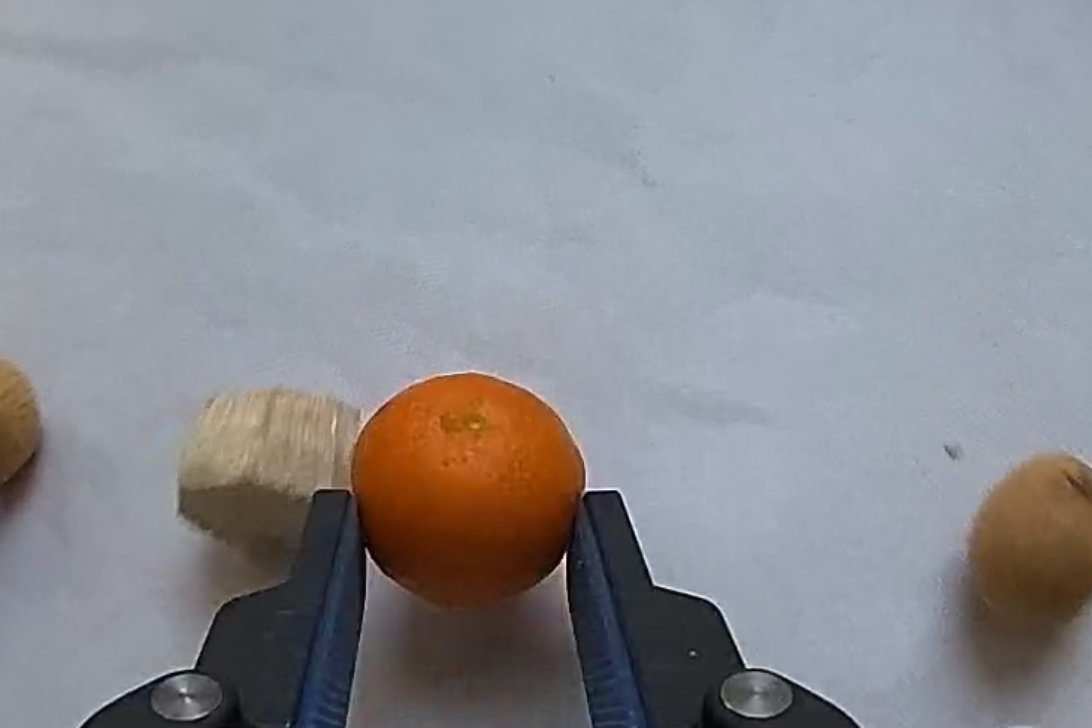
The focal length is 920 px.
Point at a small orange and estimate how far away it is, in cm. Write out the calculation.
Pixel: (460, 470)
Opposite edges: (445, 375), (495, 600)
Span in pixels = sqrt((495 - 445)^2 + (600 - 375)^2) = 230 px
Real span ≈ 3.0 cm
Distance = focal length * real span / span in pixels = 920 * 3.0 / 230 = 12.0 cm
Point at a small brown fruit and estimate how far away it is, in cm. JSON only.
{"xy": [1050, 523], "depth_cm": 10.3}
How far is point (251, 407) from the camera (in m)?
0.139
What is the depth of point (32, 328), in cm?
19.0
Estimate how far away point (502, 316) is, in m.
0.164
